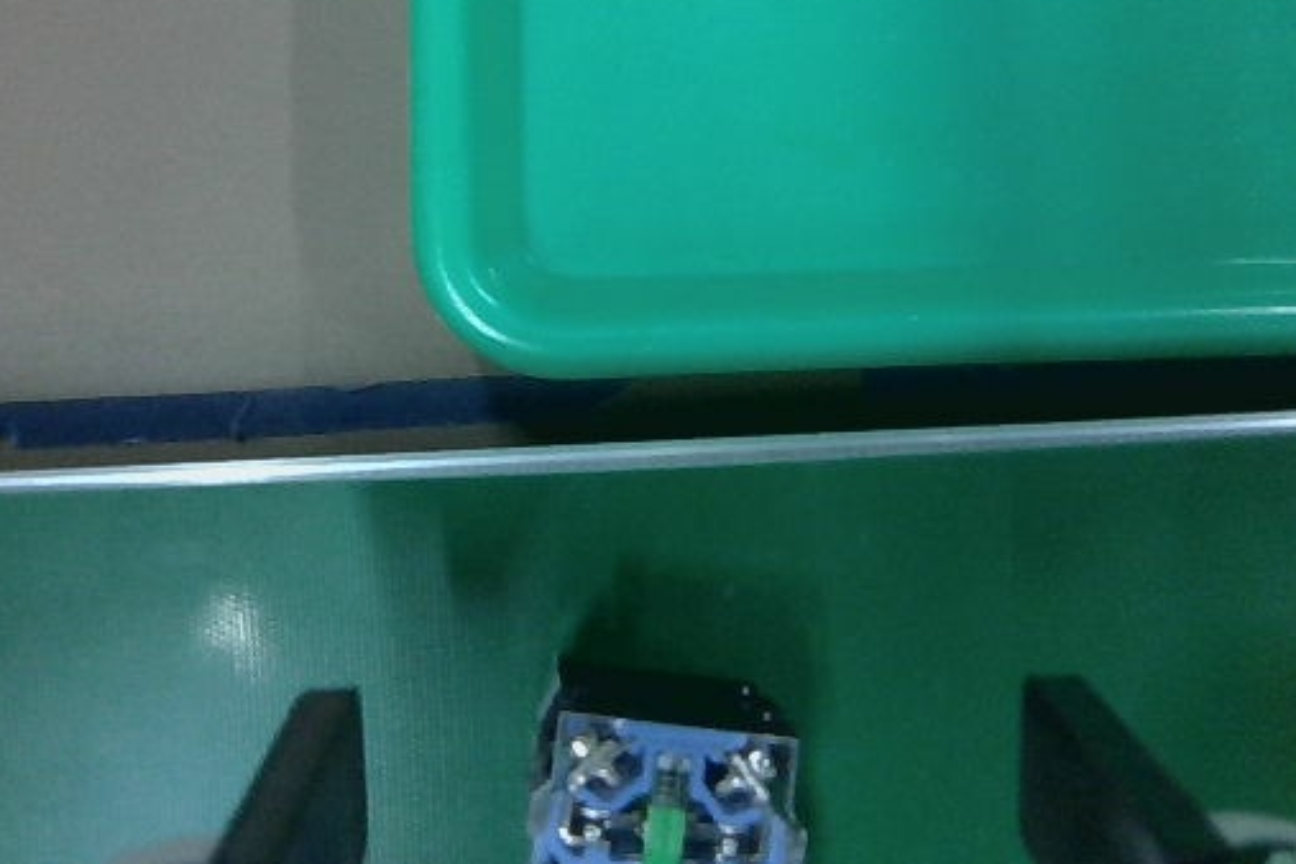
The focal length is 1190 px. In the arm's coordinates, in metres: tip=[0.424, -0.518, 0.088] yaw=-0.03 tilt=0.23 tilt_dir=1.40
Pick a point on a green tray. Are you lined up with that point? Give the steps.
Green tray: pixel (888, 19)
Where the gripper would land: (671, 689)
Gap right in the picture ≈ 0.056 m
Gap up in the picture ≈ 0.127 m
Picture right, in the arm's axes = (cos(yaw), sin(yaw)) = (cos(-0.03), sin(-0.03)) = (1.000, -0.030)
Picture up, in the arm's axes = (-sin(yaw), cos(yaw)) = (0.030, 1.000)
Move = gap right × picture right + gap up × picture up = 0.056 × (1.000, -0.030) + 0.127 × (0.030, 1.000) = (0.060, 0.125) m
New position = tip + move = (0.424, -0.518) + (0.060, 0.125) = (0.484, -0.393) m
Distance to move = √(0.060² + 0.125²) = 0.139 m
Lined up (within 0.02 m)? 0.139 ≥ 0.02, so no
